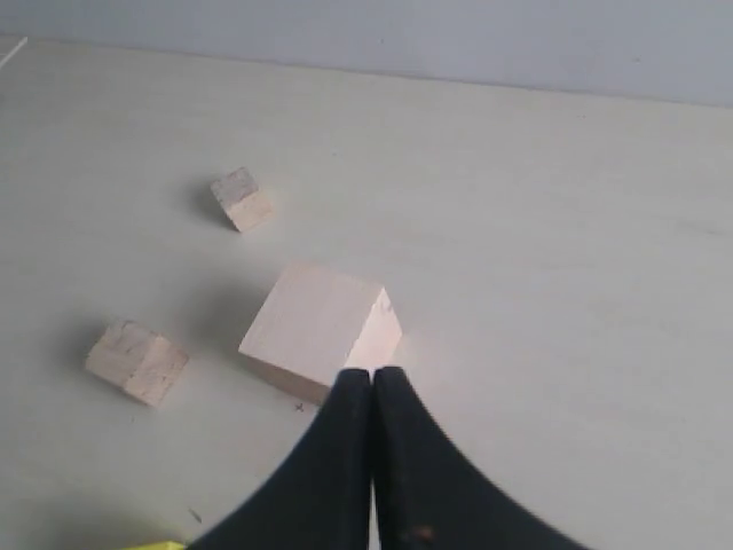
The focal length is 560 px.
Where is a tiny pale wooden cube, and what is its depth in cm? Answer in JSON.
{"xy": [237, 194], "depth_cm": 53.7}
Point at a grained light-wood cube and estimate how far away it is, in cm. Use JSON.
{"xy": [133, 358], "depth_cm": 44.6}
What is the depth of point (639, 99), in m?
0.547
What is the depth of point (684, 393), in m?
0.391
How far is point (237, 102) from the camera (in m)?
0.676
